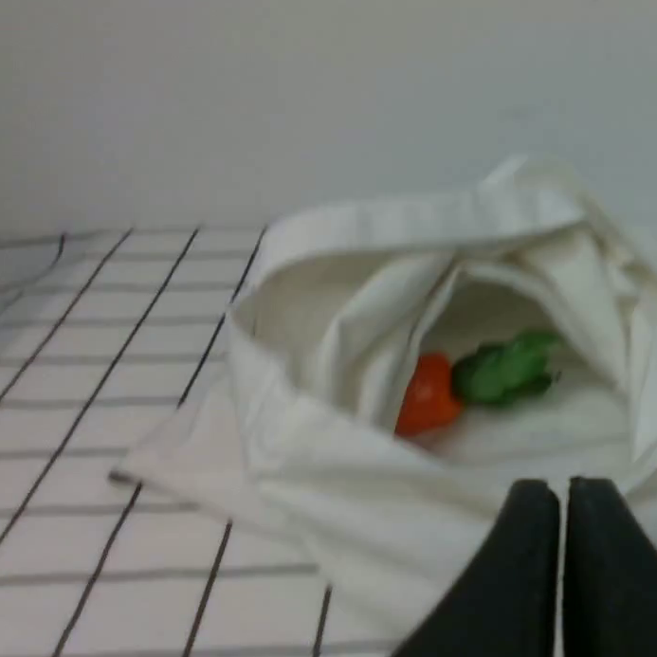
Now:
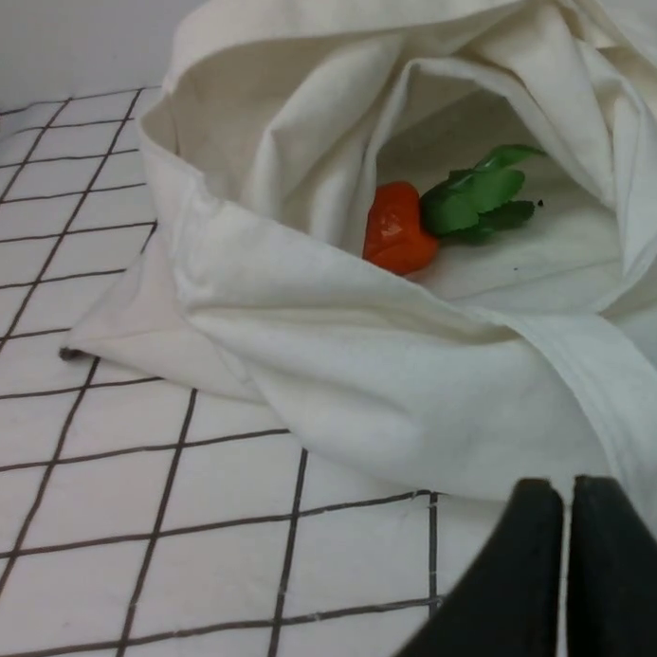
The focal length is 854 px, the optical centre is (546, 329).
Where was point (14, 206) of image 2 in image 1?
[73, 329]
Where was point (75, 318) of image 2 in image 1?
[124, 442]
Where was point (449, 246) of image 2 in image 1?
[473, 406]
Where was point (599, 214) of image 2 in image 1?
[611, 392]
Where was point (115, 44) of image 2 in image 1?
[185, 187]
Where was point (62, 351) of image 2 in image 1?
[111, 475]
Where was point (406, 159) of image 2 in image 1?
[444, 328]
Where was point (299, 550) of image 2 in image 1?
out of view
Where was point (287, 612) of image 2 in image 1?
out of view
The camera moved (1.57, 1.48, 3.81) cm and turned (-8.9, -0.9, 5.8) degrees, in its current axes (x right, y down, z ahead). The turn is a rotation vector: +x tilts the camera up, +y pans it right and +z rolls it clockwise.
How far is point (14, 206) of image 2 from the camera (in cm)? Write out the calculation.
In image 1: (73, 329)
Lens distortion: small
With the camera's turn undone = (73, 329) rotated by (8.9, 0.9, -5.8) degrees = (83, 244)
Disparity in x = 83 − 14 = 69 px
Pixels from centre = 83 − 546 = -463 px
Depth = (focal length × move right − pixels from centre × move ahead) ÷ disparity = (854 × 1.57 − (-463) × 3.81) ÷ 69 = (1340.78 − (-1764.03)) ÷ 69 = 3104.81 ÷ 69 = 45.0 cm
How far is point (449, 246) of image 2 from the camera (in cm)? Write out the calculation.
In image 1: (473, 406)
Lens distortion: small
With the camera's turn undone = (473, 406) rotated by (8.9, 0.9, -5.8) degrees = (488, 280)
Disparity in x = 488 − 449 = 39 px
Pixels from centre = 488 − 546 = -58 px
Depth = (focal length × move right − pixels from centre × move ahead) ÷ disparity = (854 × 1.57 − (-58) × 3.81) ÷ 39 = (1340.78 − (-220.98)) ÷ 39 = 1561.76 ÷ 39 = 40.0 cm
